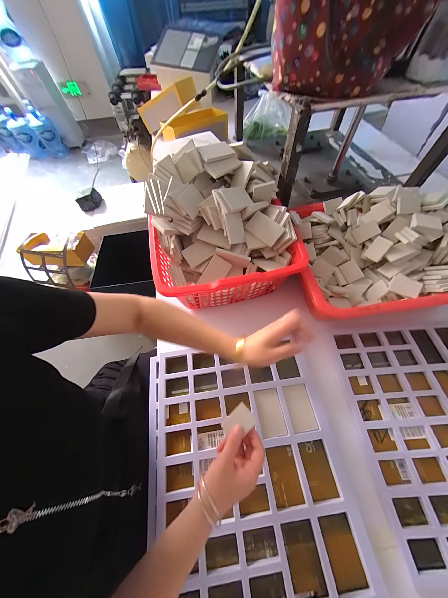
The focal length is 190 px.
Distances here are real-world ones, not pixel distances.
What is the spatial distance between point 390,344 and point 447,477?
25.2 cm

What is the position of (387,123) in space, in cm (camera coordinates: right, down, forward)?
(84.7, -90.8, 100.6)

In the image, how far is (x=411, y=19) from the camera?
321 millimetres

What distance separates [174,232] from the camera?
0.489 metres

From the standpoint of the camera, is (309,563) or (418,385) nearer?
(309,563)

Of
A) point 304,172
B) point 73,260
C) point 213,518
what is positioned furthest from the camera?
point 73,260

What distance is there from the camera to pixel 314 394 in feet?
1.428

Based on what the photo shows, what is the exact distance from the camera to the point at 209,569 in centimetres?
31.1

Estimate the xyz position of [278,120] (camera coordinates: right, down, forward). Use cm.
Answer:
(24.2, -79.2, 86.1)

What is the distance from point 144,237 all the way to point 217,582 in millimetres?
1175

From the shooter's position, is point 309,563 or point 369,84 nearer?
point 309,563

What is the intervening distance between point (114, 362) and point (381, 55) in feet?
2.942

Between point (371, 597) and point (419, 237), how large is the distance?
0.640 metres

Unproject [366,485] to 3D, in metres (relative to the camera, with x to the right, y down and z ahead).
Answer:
(0.266, 0.349, 0.362)

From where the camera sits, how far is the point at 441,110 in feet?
2.698

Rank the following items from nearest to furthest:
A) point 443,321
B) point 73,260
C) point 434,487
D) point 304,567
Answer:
point 304,567 → point 434,487 → point 443,321 → point 73,260

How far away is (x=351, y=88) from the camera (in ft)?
1.286

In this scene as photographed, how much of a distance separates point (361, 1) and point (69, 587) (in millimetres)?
964

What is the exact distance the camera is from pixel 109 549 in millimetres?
285

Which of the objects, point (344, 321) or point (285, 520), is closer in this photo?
point (285, 520)

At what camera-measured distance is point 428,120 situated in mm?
864

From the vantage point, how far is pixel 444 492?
35.0 centimetres

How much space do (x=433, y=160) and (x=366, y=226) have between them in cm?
35.6
